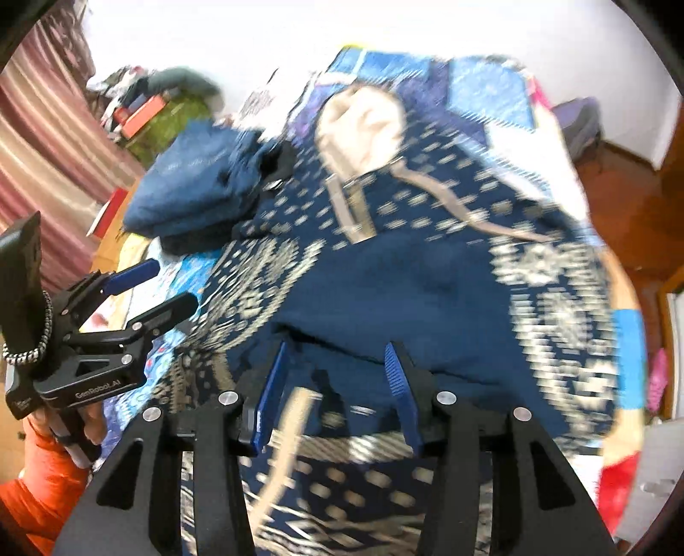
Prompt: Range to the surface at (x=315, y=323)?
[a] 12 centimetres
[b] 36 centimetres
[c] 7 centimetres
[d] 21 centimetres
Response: d

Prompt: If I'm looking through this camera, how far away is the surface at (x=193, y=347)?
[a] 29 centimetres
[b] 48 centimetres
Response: a

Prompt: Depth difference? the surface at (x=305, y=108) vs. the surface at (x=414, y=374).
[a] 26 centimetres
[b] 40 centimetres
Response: b

